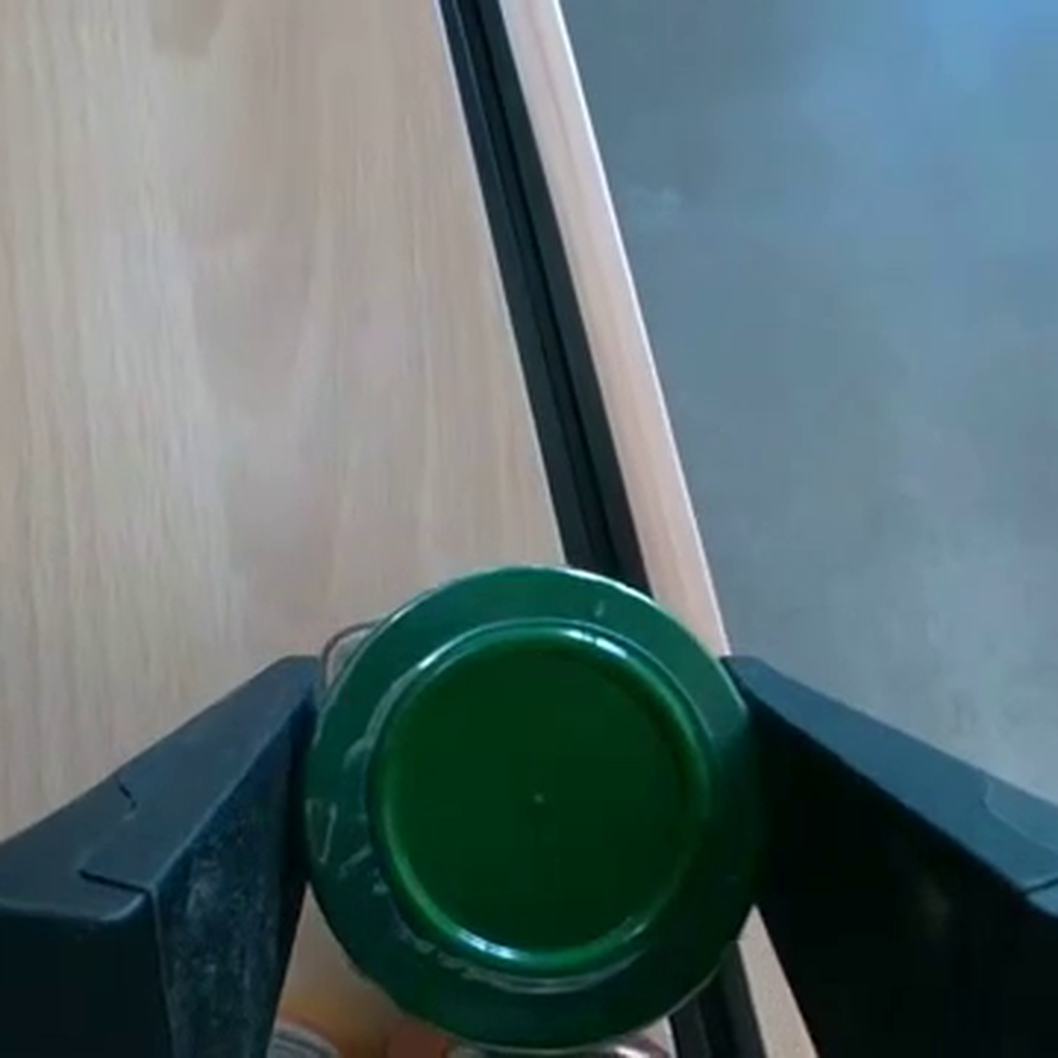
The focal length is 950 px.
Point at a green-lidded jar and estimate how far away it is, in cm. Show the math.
Pixel: (536, 812)
Edge pixels: (304, 809), (756, 809)
Apparent size = 756 - 304 = 452 px
True size ≈ 4.3 cm
Distance = focal length · true size / apparent size = 950 · 4.3 / 452 = 9.0 cm
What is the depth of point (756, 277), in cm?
117.3
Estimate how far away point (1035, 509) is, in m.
1.12
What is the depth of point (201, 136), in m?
0.23
